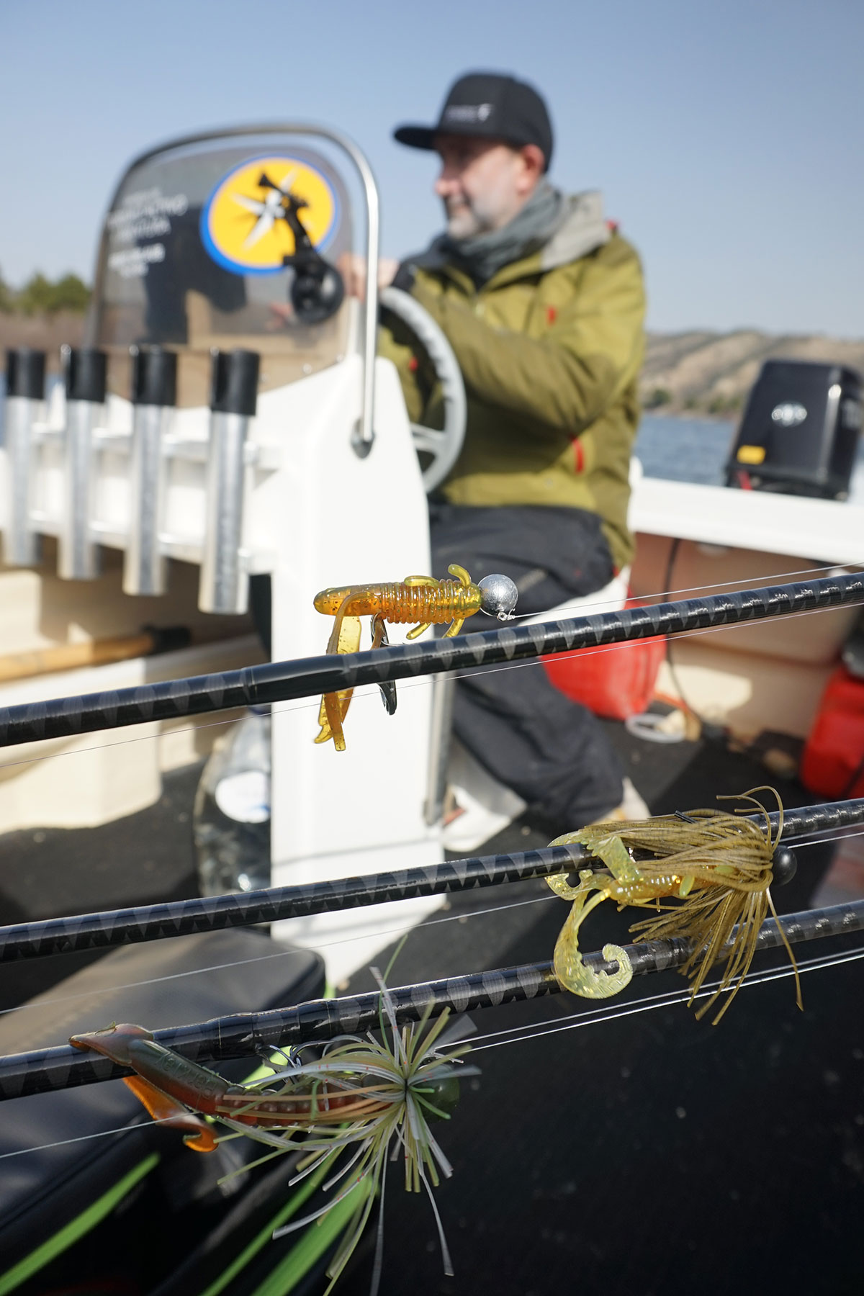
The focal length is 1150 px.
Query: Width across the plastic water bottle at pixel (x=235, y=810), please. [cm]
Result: around 10.0cm
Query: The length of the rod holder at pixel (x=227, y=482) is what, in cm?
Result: around 31.1cm
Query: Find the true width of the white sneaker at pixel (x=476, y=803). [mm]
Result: around 105mm
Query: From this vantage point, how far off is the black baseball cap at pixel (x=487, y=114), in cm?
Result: around 182.7cm
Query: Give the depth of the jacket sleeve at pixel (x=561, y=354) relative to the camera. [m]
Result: around 1.663m
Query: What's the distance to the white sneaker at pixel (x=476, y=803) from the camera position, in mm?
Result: around 1857mm
